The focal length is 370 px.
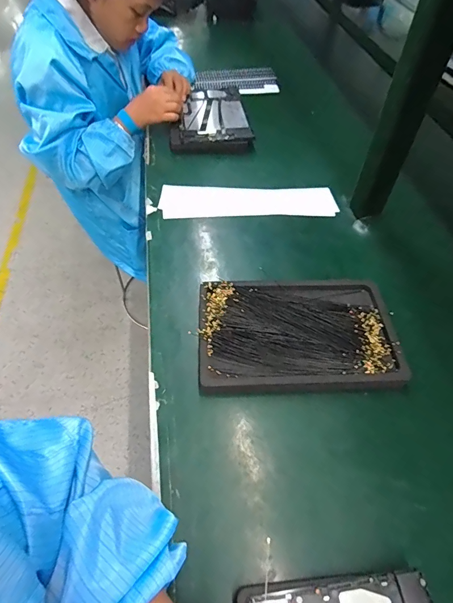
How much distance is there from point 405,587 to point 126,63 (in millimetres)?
992

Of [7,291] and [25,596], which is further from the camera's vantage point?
[7,291]

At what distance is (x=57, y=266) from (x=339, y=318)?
1.371 metres

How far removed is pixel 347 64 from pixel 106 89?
2000mm

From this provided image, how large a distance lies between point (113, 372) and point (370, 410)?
1.012 meters

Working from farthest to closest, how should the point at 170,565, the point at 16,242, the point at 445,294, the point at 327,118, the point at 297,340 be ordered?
1. the point at 16,242
2. the point at 327,118
3. the point at 445,294
4. the point at 297,340
5. the point at 170,565

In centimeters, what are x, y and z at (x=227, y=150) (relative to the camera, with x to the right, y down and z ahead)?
(0.3, -30.5, 73.8)

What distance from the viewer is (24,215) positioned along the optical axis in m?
1.666

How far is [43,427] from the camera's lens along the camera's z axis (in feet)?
0.921

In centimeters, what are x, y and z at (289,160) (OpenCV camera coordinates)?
(13.0, -29.2, 75.4)

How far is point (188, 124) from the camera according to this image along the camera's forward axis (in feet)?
2.464

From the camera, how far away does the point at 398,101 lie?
478 mm

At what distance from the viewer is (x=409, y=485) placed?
0.372 meters

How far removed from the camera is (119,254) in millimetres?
1065

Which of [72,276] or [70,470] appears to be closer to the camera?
[70,470]

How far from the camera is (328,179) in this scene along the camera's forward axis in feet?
2.399

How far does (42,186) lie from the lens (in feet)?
5.581

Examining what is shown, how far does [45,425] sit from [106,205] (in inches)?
28.85

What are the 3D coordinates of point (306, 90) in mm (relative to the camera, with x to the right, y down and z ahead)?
(206, -545, 946)

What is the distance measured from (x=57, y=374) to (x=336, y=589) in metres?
1.156

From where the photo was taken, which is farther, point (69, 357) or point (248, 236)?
point (69, 357)

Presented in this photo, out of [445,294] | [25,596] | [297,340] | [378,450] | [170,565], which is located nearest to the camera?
[25,596]

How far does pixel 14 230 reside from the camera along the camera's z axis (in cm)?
163.1
